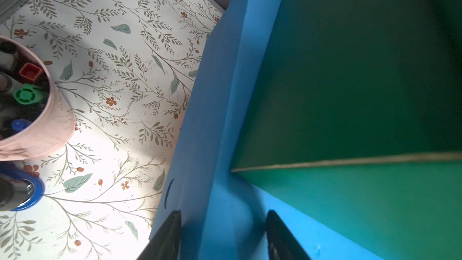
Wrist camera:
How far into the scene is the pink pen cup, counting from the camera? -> 17.8 cm
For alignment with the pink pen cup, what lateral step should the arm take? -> left by 17.9 cm
